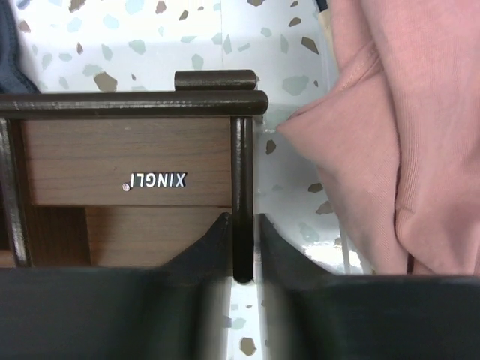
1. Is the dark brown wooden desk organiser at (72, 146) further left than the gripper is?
Yes.
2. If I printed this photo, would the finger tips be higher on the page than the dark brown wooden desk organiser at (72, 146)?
No.
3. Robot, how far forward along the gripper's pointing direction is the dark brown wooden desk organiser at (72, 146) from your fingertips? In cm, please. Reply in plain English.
That'd be 1.3 centimeters.
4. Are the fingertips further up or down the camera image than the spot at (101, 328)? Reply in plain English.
In the camera image, the fingertips appear further up.
